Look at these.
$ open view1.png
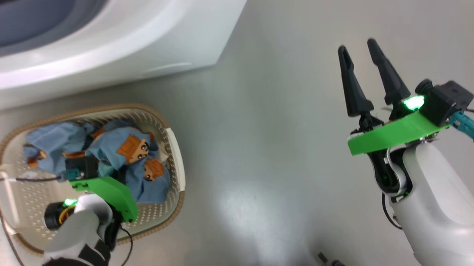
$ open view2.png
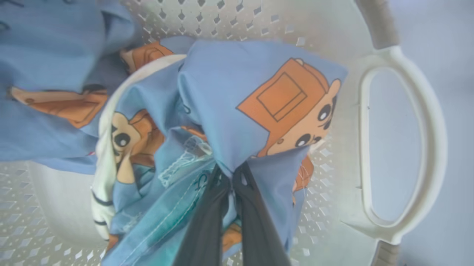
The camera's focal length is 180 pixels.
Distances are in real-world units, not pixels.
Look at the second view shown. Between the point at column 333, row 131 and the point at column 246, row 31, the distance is 4.4 inches.
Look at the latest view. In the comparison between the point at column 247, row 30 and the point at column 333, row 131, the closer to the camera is the point at column 247, row 30.
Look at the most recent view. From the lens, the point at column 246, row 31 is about 5.4 inches away.
